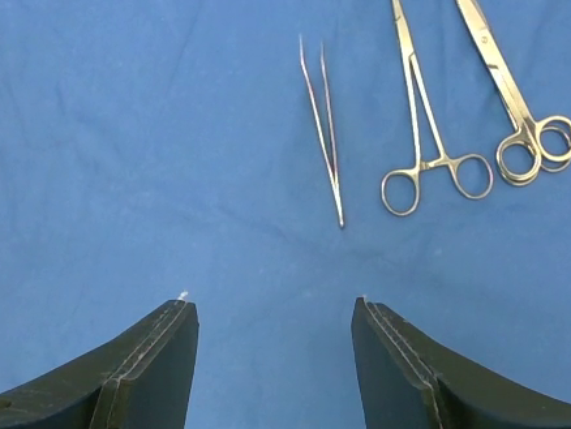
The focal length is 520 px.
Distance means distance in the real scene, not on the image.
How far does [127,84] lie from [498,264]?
0.847ft

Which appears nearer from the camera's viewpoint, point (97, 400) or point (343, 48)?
point (97, 400)

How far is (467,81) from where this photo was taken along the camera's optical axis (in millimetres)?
326

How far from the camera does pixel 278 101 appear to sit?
12.75 inches

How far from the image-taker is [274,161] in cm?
32.2

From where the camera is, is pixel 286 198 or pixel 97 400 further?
pixel 286 198

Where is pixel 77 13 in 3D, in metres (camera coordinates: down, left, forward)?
(-0.125, 0.130, 0.323)

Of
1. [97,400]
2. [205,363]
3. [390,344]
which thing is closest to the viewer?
[97,400]

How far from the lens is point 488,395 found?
0.250 feet

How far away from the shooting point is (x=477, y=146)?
32.5 centimetres

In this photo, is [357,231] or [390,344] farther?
[357,231]

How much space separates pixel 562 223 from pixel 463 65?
0.12 metres

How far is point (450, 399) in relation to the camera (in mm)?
74

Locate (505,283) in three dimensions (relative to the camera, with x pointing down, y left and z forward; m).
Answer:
(0.043, -0.138, 0.322)

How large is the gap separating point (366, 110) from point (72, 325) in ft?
0.75

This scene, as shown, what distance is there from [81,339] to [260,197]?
0.14m

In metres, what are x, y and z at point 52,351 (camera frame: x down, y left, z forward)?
(0.086, 0.146, 0.314)

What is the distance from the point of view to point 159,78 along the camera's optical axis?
323 mm

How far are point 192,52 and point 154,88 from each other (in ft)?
0.11

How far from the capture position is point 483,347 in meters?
0.32

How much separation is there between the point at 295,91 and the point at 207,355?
17.3 centimetres

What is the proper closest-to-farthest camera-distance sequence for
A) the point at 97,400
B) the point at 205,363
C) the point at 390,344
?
the point at 97,400 < the point at 390,344 < the point at 205,363

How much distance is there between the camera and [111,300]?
316mm
